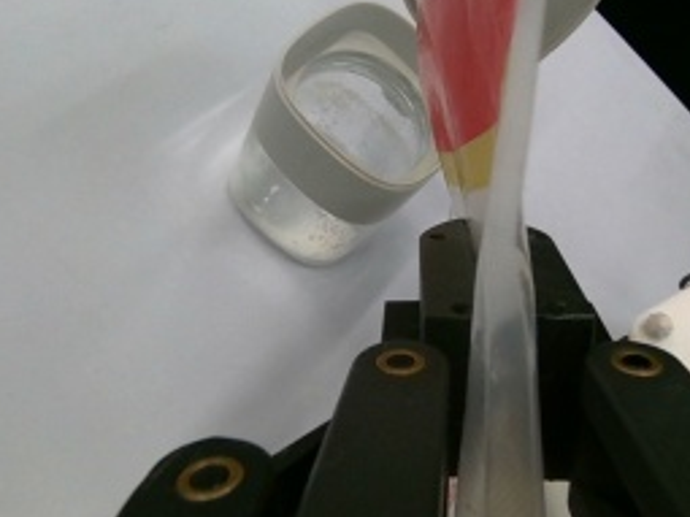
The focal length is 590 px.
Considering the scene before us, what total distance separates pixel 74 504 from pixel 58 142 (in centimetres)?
15.8

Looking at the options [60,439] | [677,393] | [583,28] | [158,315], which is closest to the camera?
[677,393]

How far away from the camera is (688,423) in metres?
0.060

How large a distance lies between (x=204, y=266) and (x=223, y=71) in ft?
0.360

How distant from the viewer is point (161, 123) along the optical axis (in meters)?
0.306

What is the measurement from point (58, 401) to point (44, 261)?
0.060 metres

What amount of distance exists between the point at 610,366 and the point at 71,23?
315mm

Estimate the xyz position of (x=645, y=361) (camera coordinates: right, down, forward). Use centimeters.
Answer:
(4.0, 1.4, 7.3)

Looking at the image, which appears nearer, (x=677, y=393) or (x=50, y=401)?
(x=677, y=393)

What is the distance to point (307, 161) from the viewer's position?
226 millimetres

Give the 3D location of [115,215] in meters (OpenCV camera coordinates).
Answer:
(-0.104, -0.020, 0.286)

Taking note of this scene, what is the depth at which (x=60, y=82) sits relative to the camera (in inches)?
11.65

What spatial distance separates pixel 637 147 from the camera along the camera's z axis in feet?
1.374

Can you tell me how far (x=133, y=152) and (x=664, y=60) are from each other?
1187 mm

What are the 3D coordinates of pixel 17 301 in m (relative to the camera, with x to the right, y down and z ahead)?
(-0.134, 0.018, 0.262)

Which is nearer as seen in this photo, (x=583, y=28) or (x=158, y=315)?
(x=158, y=315)

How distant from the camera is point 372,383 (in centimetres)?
7.3

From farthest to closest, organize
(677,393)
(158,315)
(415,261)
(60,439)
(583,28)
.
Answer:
(583,28) → (415,261) → (158,315) → (60,439) → (677,393)

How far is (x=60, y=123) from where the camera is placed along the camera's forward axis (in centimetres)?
29.0

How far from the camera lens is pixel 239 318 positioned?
289 mm

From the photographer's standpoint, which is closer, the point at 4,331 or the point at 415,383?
the point at 415,383

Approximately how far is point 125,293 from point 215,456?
0.227m

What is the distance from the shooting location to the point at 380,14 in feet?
0.795
